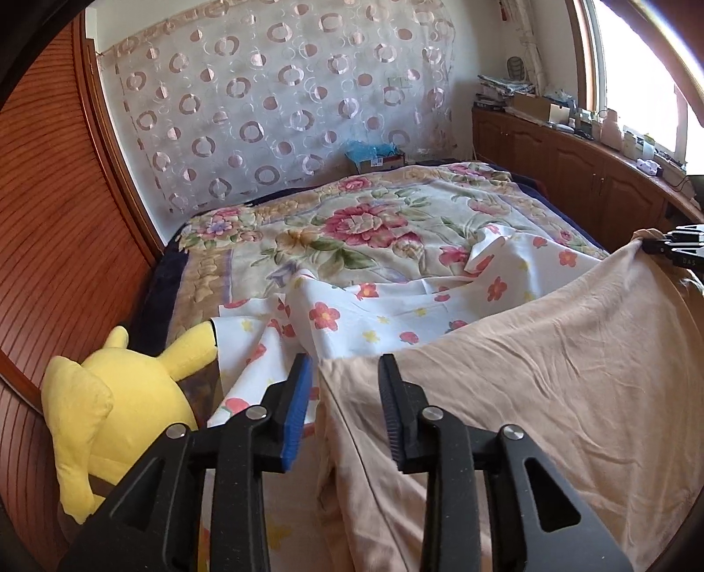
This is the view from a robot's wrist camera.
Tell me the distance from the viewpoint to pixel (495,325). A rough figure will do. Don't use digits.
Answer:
Nineteen centimetres.
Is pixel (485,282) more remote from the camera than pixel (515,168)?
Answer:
No.
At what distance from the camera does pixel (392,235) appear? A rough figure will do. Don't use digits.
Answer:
Seventy-four centimetres.
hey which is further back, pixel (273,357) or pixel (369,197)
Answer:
Pixel (369,197).
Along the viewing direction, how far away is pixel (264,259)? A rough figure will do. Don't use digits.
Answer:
Seventy-five centimetres.
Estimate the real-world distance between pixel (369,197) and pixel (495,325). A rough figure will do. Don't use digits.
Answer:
Eighty-four centimetres.
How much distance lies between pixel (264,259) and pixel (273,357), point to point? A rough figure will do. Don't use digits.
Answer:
Forty-five centimetres.
